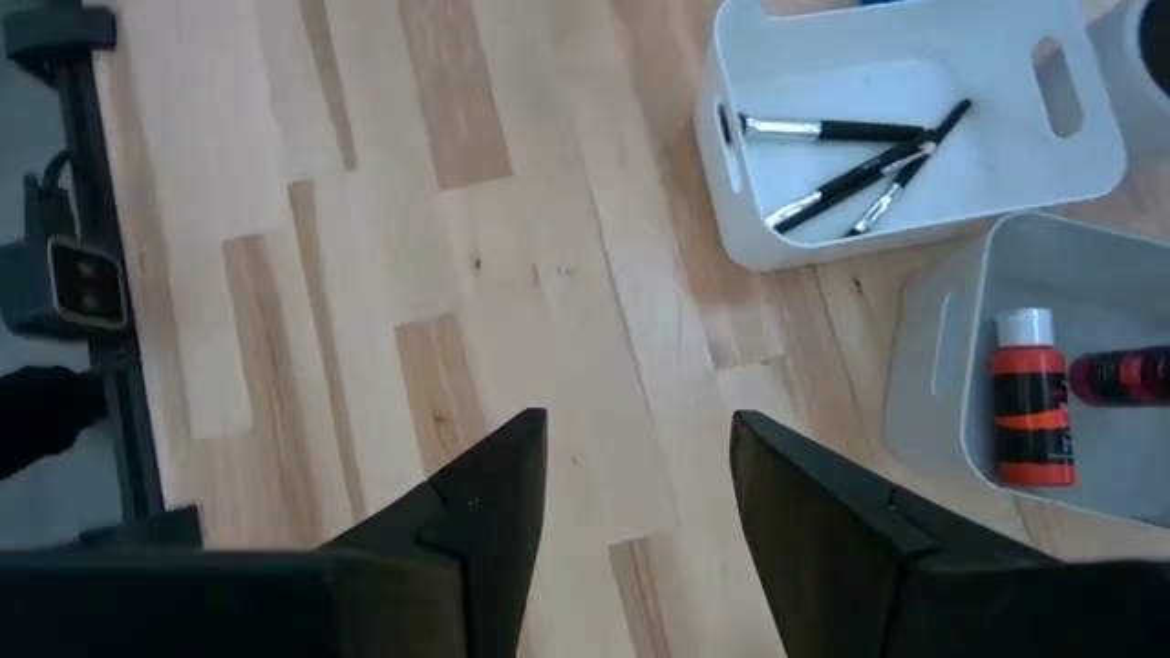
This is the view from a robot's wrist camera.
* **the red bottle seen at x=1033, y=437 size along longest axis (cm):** 9.8
